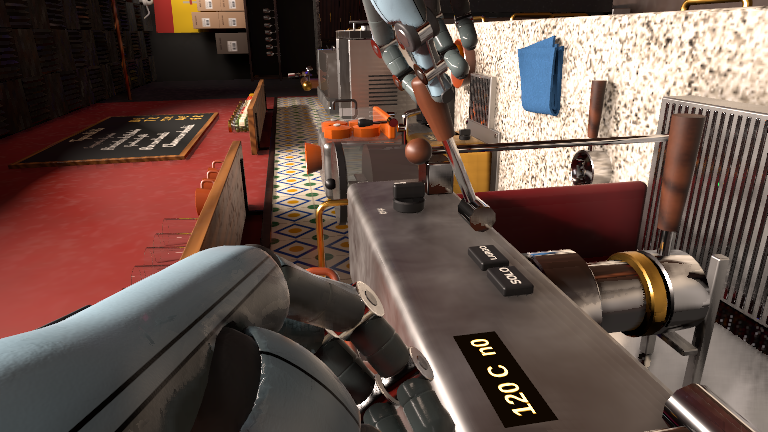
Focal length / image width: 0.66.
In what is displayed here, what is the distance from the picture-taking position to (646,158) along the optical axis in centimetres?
76.4

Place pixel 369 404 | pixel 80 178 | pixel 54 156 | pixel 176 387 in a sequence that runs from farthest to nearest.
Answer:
pixel 54 156, pixel 80 178, pixel 369 404, pixel 176 387

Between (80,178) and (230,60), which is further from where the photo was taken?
(230,60)

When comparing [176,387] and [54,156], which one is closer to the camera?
[176,387]

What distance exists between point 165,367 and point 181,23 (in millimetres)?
7731

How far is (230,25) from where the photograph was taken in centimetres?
664.8

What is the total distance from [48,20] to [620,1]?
3.97 metres

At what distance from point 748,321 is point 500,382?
444mm

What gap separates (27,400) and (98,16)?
5928mm

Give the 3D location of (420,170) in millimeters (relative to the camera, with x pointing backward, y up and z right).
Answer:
(-576, 51, 41)

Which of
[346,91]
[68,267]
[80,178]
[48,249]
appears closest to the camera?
[68,267]

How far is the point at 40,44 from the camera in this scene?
3733 mm

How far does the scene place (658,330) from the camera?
1.385 feet

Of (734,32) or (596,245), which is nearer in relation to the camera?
(734,32)

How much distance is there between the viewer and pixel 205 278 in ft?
0.37

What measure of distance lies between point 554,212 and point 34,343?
0.67 m

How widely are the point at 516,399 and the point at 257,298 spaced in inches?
6.63

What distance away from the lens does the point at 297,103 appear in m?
4.60

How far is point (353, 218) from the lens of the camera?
0.56 metres

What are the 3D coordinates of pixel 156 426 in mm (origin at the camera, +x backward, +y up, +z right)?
(-72, -30, -32)

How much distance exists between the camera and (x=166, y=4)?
6.74 metres

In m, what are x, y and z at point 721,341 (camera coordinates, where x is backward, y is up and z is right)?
(-0.515, -0.127, 0.340)

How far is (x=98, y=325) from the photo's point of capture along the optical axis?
82mm
